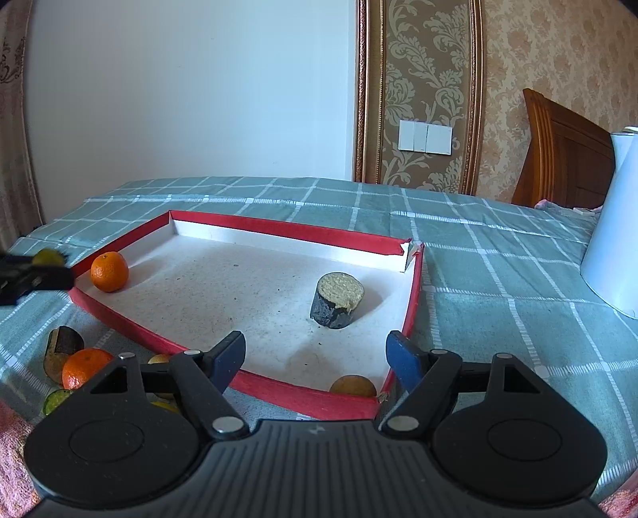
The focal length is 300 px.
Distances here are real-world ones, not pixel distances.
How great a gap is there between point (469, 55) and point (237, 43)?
0.686 m

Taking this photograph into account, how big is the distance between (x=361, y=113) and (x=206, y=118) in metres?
0.451

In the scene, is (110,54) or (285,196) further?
(110,54)

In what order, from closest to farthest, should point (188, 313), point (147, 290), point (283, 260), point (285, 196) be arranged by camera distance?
point (188, 313)
point (147, 290)
point (283, 260)
point (285, 196)

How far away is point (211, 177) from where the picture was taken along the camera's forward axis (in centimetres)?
65.0

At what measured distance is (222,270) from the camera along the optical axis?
294 mm

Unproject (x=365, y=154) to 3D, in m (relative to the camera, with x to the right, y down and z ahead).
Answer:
(0.135, -0.306, 0.775)

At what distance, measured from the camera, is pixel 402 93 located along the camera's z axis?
2.297 ft

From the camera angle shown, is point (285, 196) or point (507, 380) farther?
point (285, 196)

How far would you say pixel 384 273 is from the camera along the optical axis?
0.289 metres

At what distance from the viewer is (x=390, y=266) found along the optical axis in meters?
0.293

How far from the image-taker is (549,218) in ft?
1.619

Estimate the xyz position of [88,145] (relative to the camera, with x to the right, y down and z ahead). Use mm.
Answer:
(-790, -418, 746)

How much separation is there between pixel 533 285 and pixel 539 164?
763mm

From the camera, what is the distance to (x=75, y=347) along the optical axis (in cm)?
16.0

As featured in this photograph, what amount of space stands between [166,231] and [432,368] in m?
0.373

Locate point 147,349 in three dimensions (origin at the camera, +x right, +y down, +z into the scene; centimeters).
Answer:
(-12.8, 6.4, 19.4)

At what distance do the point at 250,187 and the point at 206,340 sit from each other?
0.415m

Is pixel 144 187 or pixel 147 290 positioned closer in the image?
pixel 147 290

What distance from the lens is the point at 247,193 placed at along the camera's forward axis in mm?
532

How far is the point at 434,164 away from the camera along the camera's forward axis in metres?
0.806

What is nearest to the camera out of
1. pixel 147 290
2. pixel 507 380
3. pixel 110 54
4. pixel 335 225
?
pixel 507 380

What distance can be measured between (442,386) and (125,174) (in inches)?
42.11
